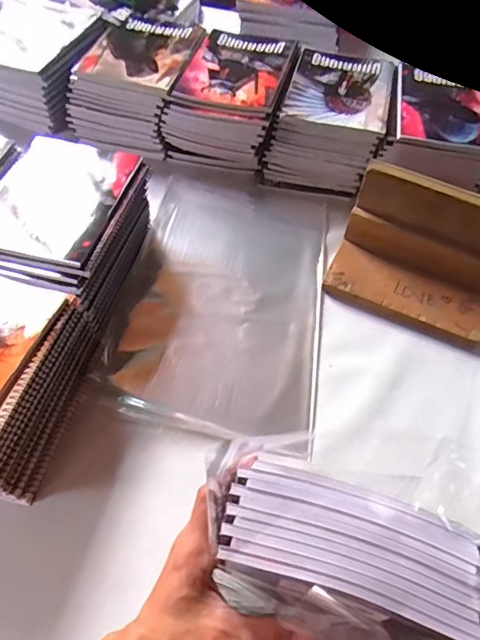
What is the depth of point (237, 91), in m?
0.733
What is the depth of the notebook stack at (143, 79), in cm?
80.8
